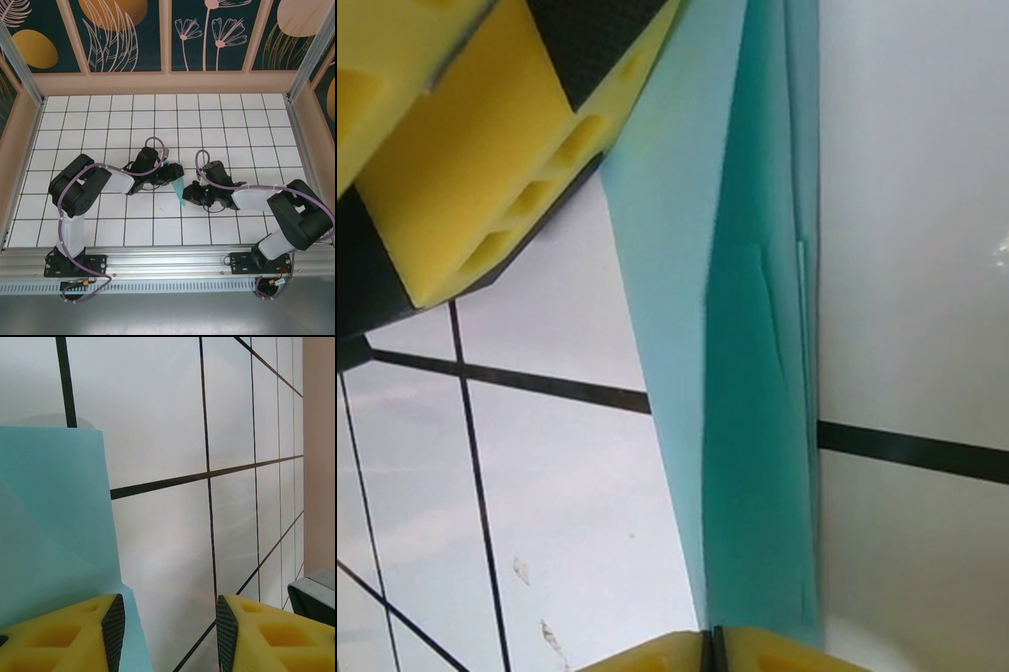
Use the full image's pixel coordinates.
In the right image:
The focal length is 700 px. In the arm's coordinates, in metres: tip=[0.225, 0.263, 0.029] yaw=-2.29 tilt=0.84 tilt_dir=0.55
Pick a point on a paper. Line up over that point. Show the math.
Paper: pixel (753, 418)
Going straight down, the gripper lands at: (798, 617)
Gap right in the picture ≈ -0.007 m
Gap up in the picture ≈ 0.030 m
Picture right, in the arm's axes = (cos(yaw), sin(yaw)) = (cos(-2.29), sin(-2.29)) = (-0.659, -0.752)
Picture up, in the arm's axes = (-sin(yaw), cos(yaw)) = (0.752, -0.659)
Move = gap right · picture right + gap up · picture up = -0.007 · (-0.659, -0.752) + 0.030 · (0.752, -0.659) = (0.027, -0.015) m
Target = tip + move = (0.225, 0.263) + (0.027, -0.015) = (0.252, 0.248) m
Distance to move = √(0.027² + (-0.015)²) = 0.031 m
Lined up before moving (within 0.02 m)? 0.031 ≥ 0.02, so no
